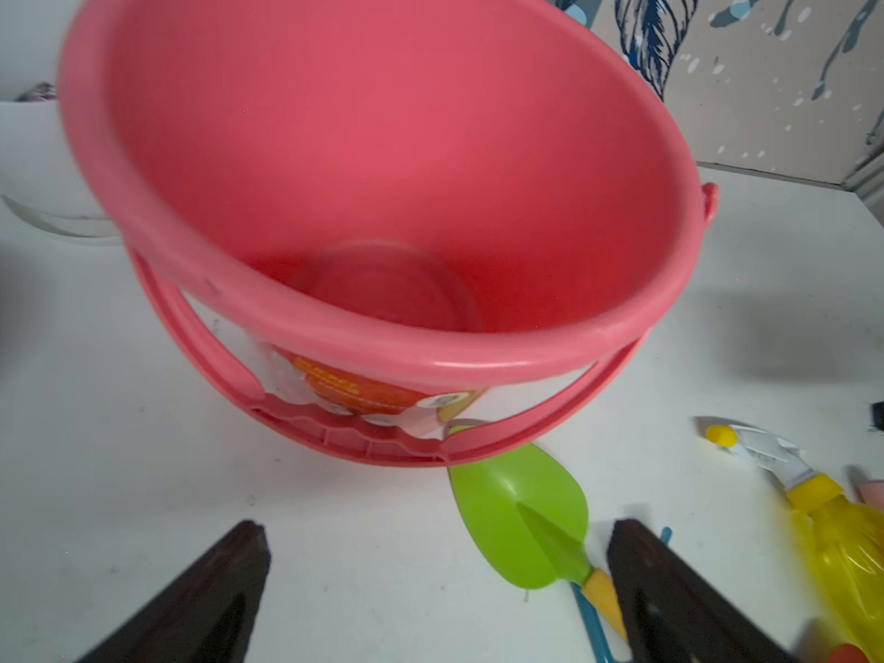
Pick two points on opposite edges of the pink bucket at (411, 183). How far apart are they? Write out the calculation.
Real size ≈ 16.0 cm
Edges: (122, 233), (702, 233)
Apparent size = 702 - 122 = 580 px
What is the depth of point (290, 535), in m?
0.208
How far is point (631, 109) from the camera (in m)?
0.171
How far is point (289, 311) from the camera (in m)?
0.078
